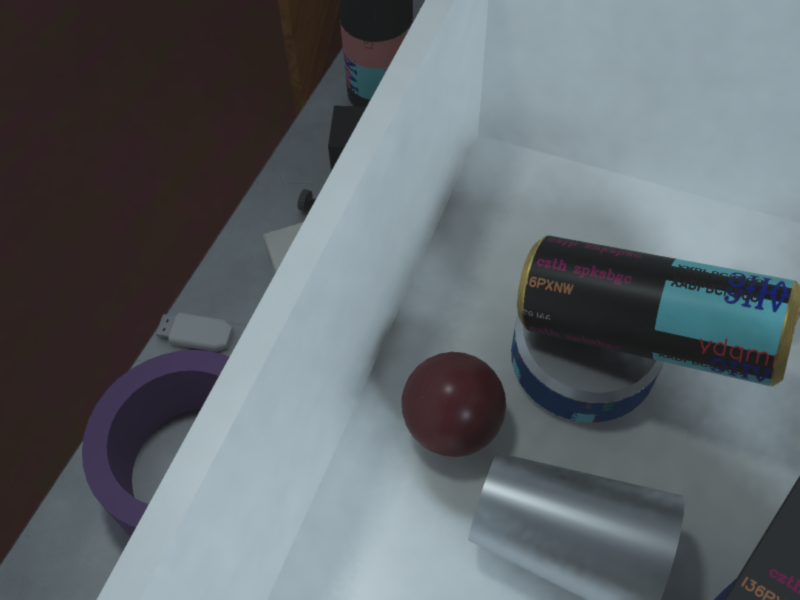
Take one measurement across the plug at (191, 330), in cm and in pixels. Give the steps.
True size: about 4.5 cm
Endpoints: (159, 325), (230, 337)
Size in pixels = sqrt((230 - 159)^2 + (337 - 325)^2) = 72 px
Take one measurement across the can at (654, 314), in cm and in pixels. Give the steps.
True size: about 5.2 cm
Endpoints: (645, 357), (667, 257)
Size in pixels = sqrt((667 - 645)^2 + (357 - 257)^2) = 102 px
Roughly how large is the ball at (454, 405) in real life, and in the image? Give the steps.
True size: about 5.5 cm
Endpoints: (416, 367), (490, 441)
Size in pixels = sqrt((490 - 416)^2 + (441 - 367)^2) = 105 px
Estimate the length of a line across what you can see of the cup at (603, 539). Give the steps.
True size: about 9.2 cm
Endpoints: (476, 510), (674, 556)
Size in pixels = sqrt((674 - 476)^2 + (556 - 510)^2) = 203 px
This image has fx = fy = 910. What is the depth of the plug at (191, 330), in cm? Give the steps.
Distance from the camera = focal length * true size / size in pixels = 910 * 4.5 / 72 = 56.9 cm
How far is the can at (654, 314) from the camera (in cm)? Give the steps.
Distance from the camera = focal length * true size / size in pixels = 910 * 5.2 / 102 = 46.4 cm
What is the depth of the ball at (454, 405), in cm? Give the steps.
Distance from the camera = focal length * true size / size in pixels = 910 * 5.5 / 105 = 47.7 cm
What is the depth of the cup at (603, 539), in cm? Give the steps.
Distance from the camera = focal length * true size / size in pixels = 910 * 9.2 / 203 = 41.2 cm
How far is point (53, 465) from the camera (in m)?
1.161
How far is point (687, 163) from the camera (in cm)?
58.1
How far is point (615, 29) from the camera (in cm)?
51.7
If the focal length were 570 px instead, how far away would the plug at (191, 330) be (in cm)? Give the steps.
Distance from the camera = focal length * true size / size in pixels = 570 * 4.5 / 72 = 35.6 cm
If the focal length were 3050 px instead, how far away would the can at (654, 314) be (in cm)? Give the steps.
Distance from the camera = focal length * true size / size in pixels = 3050 * 5.2 / 102 = 155.5 cm
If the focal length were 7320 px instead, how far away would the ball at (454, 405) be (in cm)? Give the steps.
Distance from the camera = focal length * true size / size in pixels = 7320 * 5.5 / 105 = 383.4 cm
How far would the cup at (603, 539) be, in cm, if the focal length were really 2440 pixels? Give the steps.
Distance from the camera = focal length * true size / size in pixels = 2440 * 9.2 / 203 = 110.6 cm
